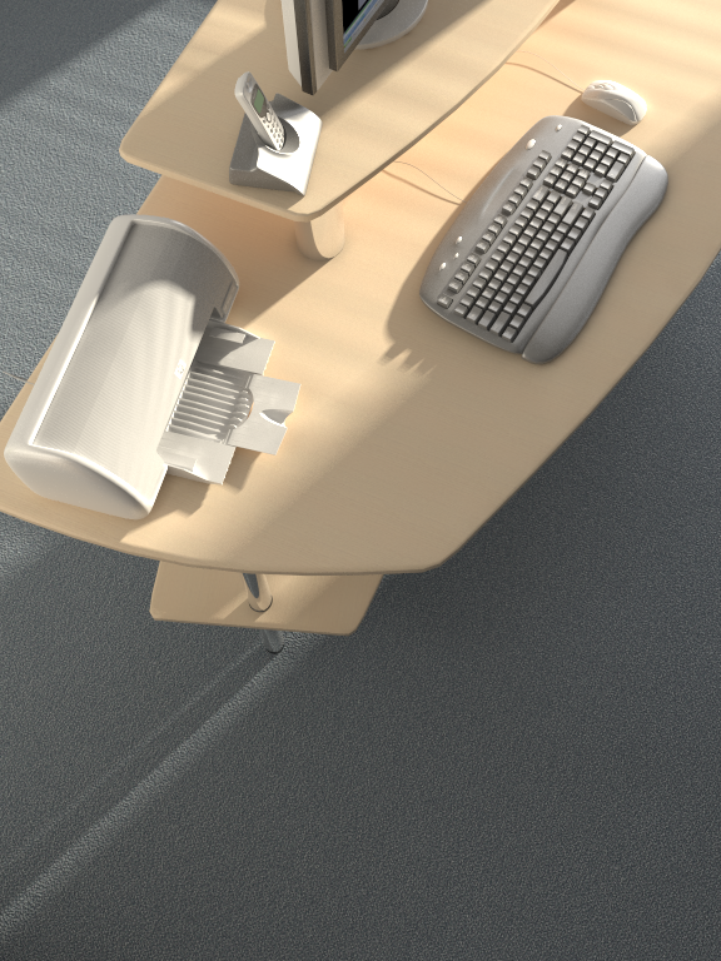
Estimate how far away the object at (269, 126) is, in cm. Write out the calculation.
Edges: (248, 71), (248, 186)
True size ≈ 17.1 cm
Apparent size = 186 - 71 = 115 px
Focal length ≈ 1110 px
Depth = focal length * true size / apparent size = 1110 * 17.1 / 115 = 165.1 cm
